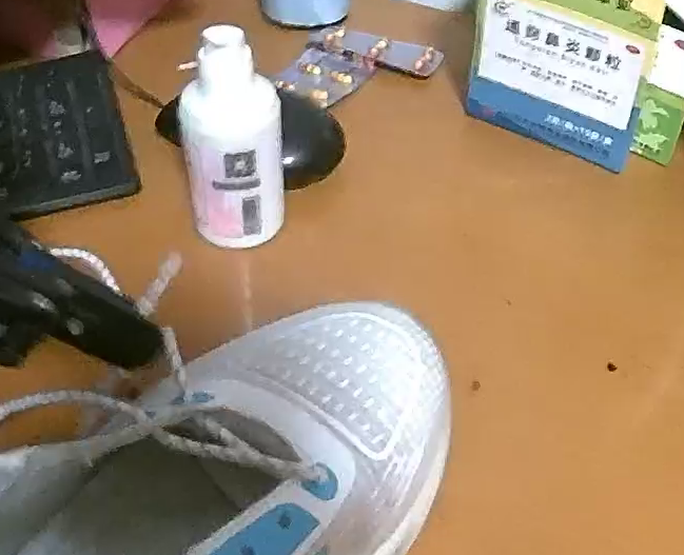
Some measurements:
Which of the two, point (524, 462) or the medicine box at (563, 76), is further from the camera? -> medicine box at (563, 76)
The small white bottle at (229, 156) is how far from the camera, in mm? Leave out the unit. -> 346
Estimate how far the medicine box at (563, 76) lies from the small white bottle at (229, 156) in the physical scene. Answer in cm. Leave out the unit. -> 20.5
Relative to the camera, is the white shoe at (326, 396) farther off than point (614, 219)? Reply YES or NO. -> NO
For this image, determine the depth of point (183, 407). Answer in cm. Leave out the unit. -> 24.1
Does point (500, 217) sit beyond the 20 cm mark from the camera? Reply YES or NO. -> YES
